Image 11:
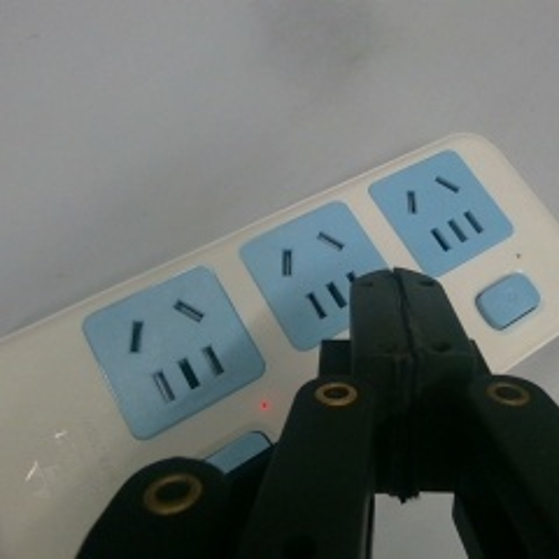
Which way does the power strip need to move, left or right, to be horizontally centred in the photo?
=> Right.
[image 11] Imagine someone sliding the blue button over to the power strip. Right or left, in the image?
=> Left.
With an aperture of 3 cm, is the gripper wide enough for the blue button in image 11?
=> Yes.
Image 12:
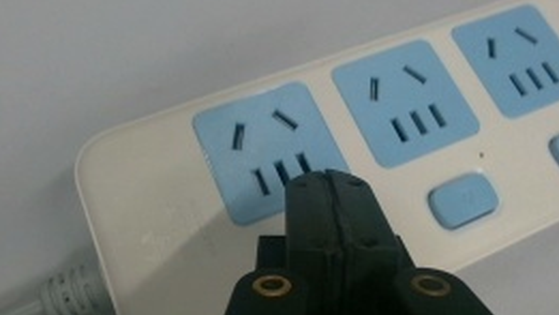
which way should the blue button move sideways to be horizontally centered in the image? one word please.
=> Left.
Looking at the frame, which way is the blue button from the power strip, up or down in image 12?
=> Down.
